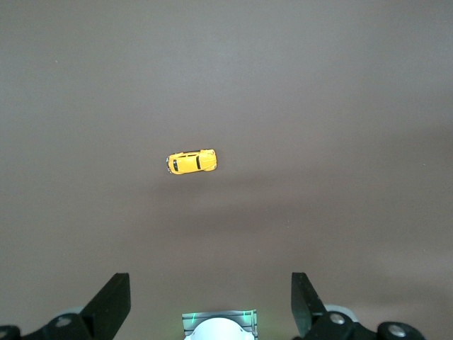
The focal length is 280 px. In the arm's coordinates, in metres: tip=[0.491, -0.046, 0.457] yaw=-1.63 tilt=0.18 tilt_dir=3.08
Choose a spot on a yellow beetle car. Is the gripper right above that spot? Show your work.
Yellow beetle car: at (187, 162)
Spot straight below the gripper: (223, 146)
Gap right in the image ~ -0.077 m
Gap up in the image ~ -0.028 m
Image right, in the arm's axes = (cos(yaw), sin(yaw)) = (cos(-1.63), sin(-1.63)) = (-0.059, -0.998)
Image up, in the arm's axes = (-sin(yaw), cos(yaw)) = (0.998, -0.059)
Move = gap right * image right + gap up * image up = -0.077 * (-0.059, -0.998) + (-0.028) * (0.998, -0.059) = (-0.023, 0.078) m
Target = tip + move = (0.491, -0.046) + (-0.023, 0.078) = (0.468, 0.032) m
Length of the move = sqrt((-0.023)**2 + 0.078**2) = 0.081 m
Lined up (within 0.02 m)? 0.081 >= 0.02, so no
